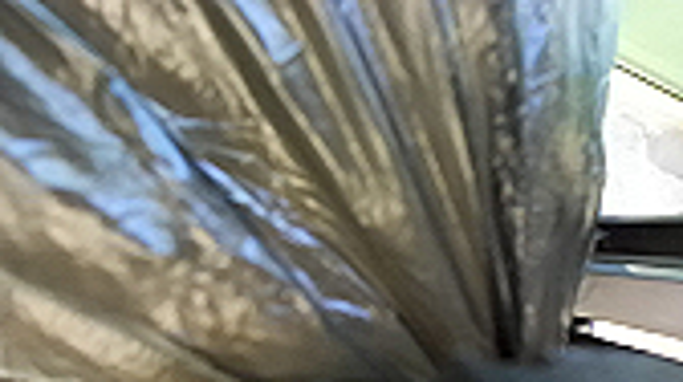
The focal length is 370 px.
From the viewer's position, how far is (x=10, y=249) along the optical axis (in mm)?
113

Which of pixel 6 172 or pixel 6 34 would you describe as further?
pixel 6 172

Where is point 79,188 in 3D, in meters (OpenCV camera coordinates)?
(-0.072, -0.001, 0.101)

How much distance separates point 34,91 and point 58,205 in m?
0.031

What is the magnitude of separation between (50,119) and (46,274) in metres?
0.045

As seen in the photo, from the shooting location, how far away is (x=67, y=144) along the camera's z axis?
0.100 metres

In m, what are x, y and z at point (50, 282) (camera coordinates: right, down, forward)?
(-0.083, 0.026, 0.105)

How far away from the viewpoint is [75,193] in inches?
3.95

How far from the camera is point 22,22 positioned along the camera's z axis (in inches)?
3.81

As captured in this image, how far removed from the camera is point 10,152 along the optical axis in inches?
4.17

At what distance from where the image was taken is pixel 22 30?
9.7 cm

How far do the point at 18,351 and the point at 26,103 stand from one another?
0.242 feet

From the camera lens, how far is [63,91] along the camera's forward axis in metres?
0.100

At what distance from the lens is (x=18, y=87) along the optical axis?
10.1 cm

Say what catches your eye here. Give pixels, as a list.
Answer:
- bag (254, 193)
